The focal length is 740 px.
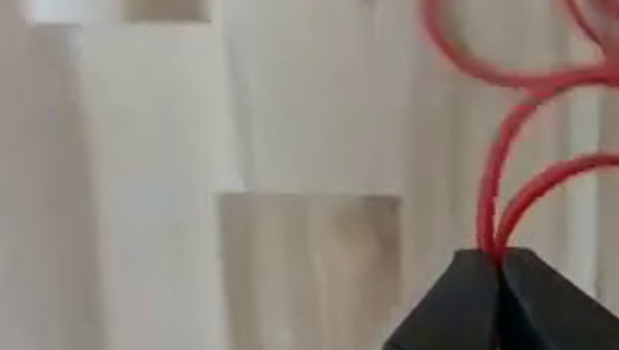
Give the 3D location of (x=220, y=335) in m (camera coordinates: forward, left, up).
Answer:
(0.187, 0.021, -0.039)

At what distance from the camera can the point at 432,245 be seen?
16.7 centimetres

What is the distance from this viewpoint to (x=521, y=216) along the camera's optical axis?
0.525 feet

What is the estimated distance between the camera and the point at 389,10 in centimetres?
15.9

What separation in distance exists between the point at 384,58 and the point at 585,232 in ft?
0.193

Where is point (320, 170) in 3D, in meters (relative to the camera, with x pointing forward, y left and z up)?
(0.171, -0.003, 0.001)

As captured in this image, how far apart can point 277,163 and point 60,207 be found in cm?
5.7

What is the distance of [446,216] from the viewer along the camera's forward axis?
165 mm

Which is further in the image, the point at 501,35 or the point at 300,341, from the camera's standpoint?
the point at 300,341

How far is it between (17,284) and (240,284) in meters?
0.059

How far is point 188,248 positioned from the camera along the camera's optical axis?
18.5 cm

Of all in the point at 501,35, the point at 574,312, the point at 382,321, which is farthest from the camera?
the point at 382,321

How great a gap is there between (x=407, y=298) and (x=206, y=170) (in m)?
0.056

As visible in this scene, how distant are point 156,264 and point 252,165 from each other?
0.036 meters

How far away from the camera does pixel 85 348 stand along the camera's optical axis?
0.652ft

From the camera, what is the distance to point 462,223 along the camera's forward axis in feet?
0.539

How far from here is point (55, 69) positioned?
184 mm

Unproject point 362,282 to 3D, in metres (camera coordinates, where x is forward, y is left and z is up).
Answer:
(0.174, -0.013, -0.025)

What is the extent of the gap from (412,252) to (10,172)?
0.329 ft

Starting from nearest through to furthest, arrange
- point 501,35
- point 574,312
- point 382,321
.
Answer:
point 574,312
point 501,35
point 382,321

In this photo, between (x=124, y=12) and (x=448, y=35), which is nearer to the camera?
(x=448, y=35)

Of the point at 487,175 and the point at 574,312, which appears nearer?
the point at 574,312

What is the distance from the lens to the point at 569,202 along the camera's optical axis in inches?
6.16
